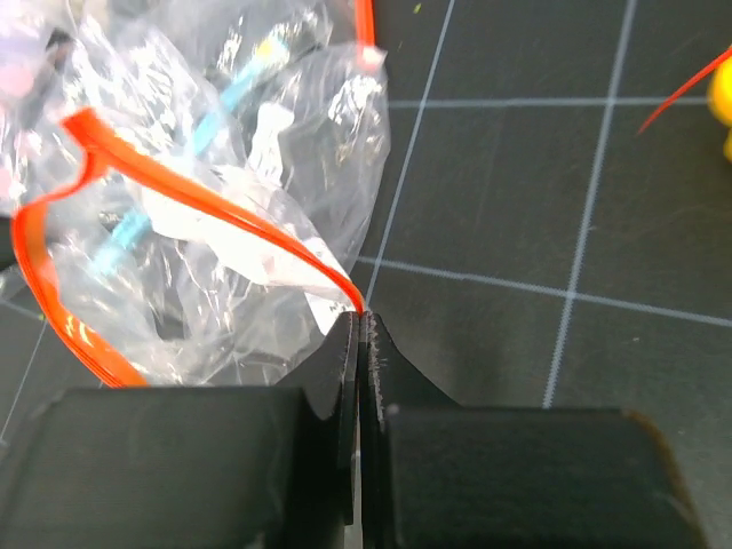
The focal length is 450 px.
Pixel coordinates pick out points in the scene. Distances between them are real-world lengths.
As the crow flies, the spot at pixel [610, 111] to the spot at pixel [549, 220] is 67 mm.
As for the spot at pixel [165, 462] and the spot at pixel [335, 165], the farther away is the spot at pixel [335, 165].
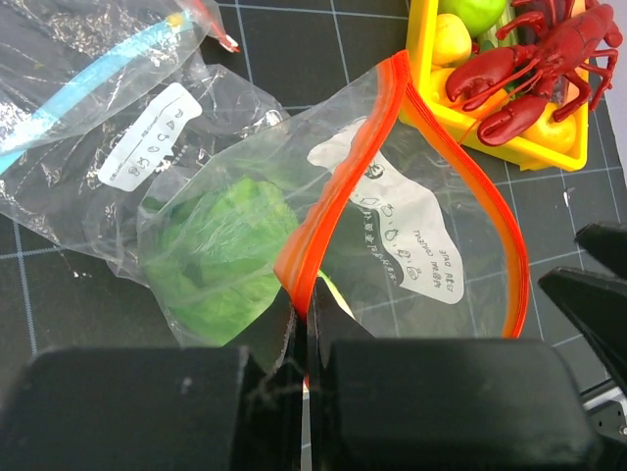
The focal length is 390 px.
As the crow flies, the spot at pixel [127, 164] to the spot at pixel [117, 185] is 20 mm.
As for the spot at pixel [483, 403] and the spot at pixel [66, 228], the farther away is the spot at pixel [66, 228].
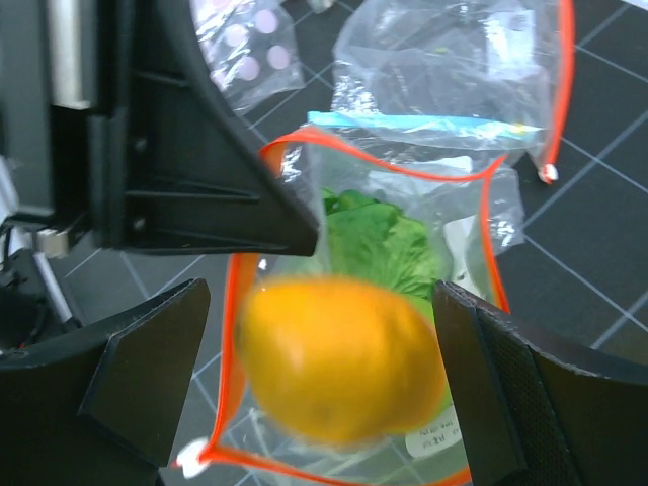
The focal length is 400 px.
As the crow flies, the spot at pixel [522, 458] to the spot at pixel [511, 101] is 398 mm.
As for the spot at pixel [511, 101] and the spot at pixel [514, 346], the farther away is the spot at pixel [511, 101].
